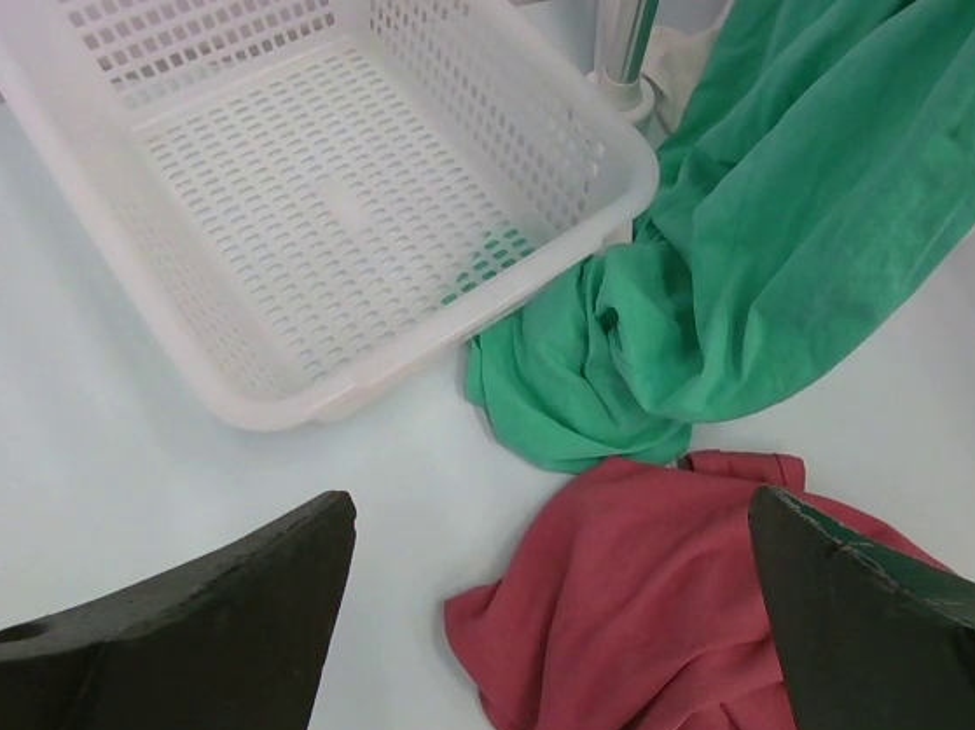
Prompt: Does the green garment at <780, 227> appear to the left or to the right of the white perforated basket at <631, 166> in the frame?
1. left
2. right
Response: 2

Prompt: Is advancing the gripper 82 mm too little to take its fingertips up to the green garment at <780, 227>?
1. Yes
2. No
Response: 1

